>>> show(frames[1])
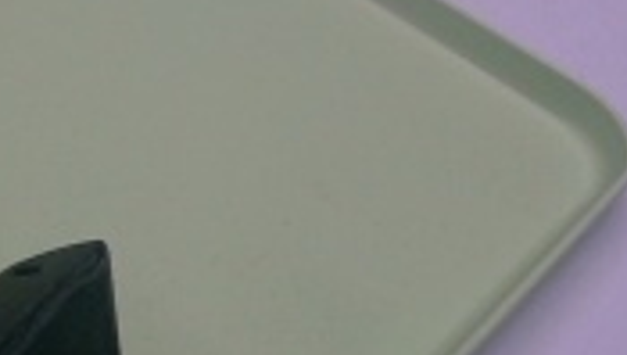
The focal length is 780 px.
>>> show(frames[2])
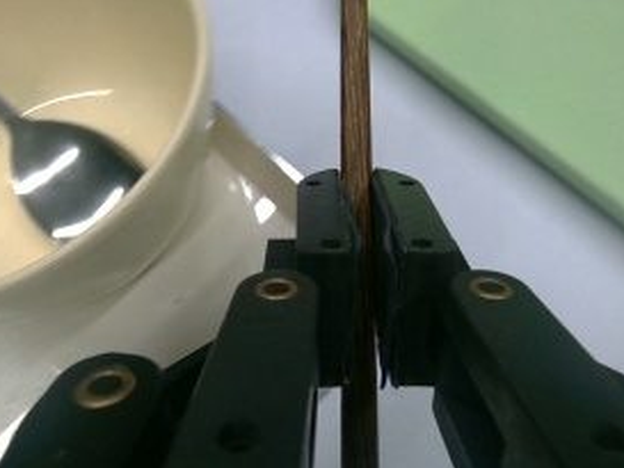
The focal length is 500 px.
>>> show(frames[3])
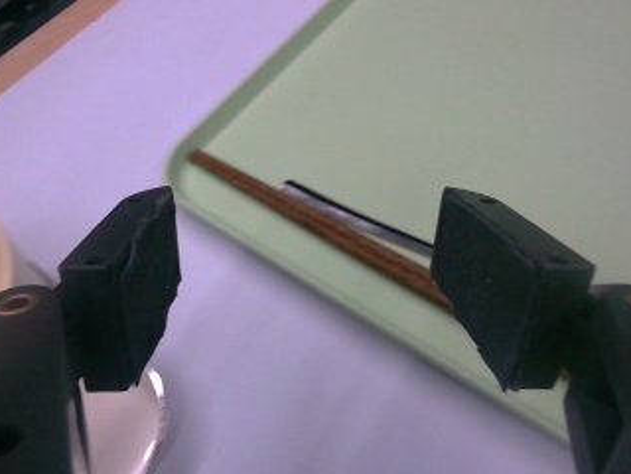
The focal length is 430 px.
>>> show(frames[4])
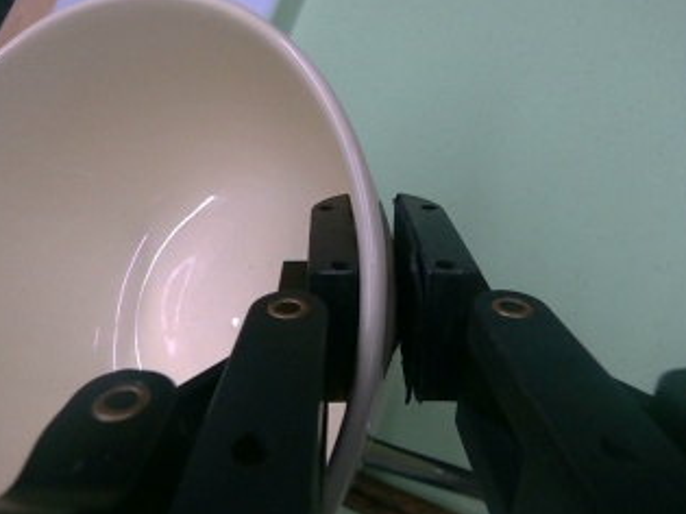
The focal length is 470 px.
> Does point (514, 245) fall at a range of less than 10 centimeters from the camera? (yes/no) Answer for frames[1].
No.
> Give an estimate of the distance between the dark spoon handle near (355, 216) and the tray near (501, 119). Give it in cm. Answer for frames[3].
About 10.3 centimeters.
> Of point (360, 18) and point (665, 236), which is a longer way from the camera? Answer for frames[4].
Point (360, 18).
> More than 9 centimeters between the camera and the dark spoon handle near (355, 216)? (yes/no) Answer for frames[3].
Yes.
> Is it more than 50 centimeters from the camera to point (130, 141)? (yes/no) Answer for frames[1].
No.
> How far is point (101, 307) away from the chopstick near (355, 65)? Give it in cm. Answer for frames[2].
About 11.1 centimeters.
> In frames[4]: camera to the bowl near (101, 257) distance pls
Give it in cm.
About 17.4 centimeters.
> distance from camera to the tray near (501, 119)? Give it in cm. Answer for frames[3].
About 24.7 centimeters.
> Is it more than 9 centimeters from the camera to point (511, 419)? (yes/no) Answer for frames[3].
Yes.
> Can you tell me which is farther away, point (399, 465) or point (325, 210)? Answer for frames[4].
Point (399, 465).
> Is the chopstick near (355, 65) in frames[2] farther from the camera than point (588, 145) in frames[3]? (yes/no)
No.
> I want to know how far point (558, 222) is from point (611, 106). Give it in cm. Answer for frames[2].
About 5.9 centimeters.
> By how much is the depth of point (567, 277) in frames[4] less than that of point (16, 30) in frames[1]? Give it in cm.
7.2 centimeters.
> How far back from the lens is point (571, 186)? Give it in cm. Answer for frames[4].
About 17.4 centimeters.
